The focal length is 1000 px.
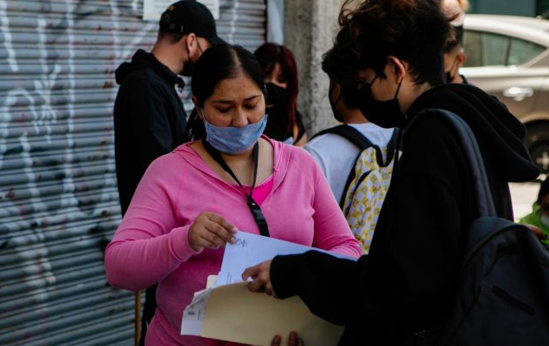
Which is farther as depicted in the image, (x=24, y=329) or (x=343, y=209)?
(x=24, y=329)

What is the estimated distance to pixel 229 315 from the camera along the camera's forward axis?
2.47m

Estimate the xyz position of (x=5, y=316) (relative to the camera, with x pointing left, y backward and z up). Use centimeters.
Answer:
(119, -446, -63)

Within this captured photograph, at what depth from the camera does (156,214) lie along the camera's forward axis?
105 inches

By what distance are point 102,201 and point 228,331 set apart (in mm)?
2582

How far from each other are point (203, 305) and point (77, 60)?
256 cm

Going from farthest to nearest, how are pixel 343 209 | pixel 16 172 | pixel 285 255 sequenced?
pixel 16 172 > pixel 343 209 > pixel 285 255

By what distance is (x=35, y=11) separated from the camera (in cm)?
452

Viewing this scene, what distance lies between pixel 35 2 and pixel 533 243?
3.07 metres

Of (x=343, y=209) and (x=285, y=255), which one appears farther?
(x=343, y=209)

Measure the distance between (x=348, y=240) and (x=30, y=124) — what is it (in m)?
2.14

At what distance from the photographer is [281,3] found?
611 cm

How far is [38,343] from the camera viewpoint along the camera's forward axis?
4.63m

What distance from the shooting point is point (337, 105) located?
11.6 feet

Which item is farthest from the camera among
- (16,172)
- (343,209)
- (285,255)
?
(16,172)

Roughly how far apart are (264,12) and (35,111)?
1.95m

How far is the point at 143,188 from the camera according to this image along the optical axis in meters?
2.69

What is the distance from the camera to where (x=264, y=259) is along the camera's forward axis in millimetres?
2473

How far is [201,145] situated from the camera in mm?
2825

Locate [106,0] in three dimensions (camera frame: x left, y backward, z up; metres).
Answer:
(0.82, -4.90, 0.84)

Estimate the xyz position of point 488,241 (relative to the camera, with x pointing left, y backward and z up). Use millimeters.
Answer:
(-437, -2047, -140)

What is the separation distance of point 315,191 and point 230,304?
55 cm

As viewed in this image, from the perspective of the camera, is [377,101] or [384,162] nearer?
[377,101]
